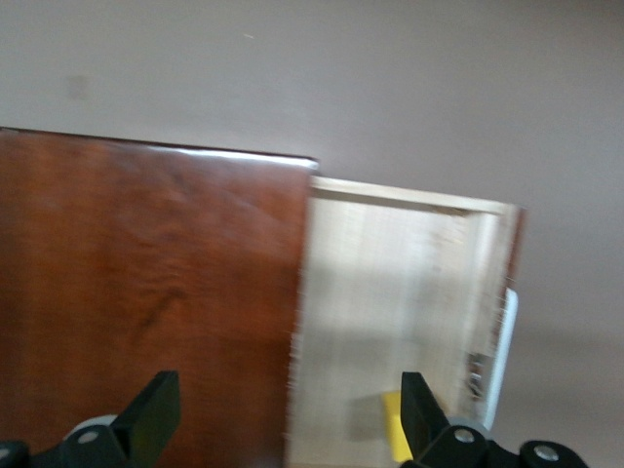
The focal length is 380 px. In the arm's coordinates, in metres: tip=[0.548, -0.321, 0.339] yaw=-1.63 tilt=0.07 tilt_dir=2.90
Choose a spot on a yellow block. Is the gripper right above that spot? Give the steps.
Yellow block: pixel (393, 439)
Going straight down, the gripper lands at: (304, 289)
Gap right in the picture ≈ 0.085 m
Gap up in the picture ≈ -0.185 m
Picture right, in the arm's axes = (cos(yaw), sin(yaw)) = (cos(-1.63), sin(-1.63)) = (-0.059, -0.998)
Picture up, in the arm's axes = (-sin(yaw), cos(yaw)) = (0.998, -0.059)
Move = gap right × picture right + gap up × picture up = 0.085 × (-0.059, -0.998) + (-0.185) × (0.998, -0.059) = (-0.190, -0.074) m
Goal = tip + move = (0.548, -0.321) + (-0.190, -0.074) = (0.358, -0.395) m
Distance to move = √((-0.190)² + (-0.074)²) = 0.204 m
Lined up (within 0.02 m)? 0.204 ≥ 0.02, so no
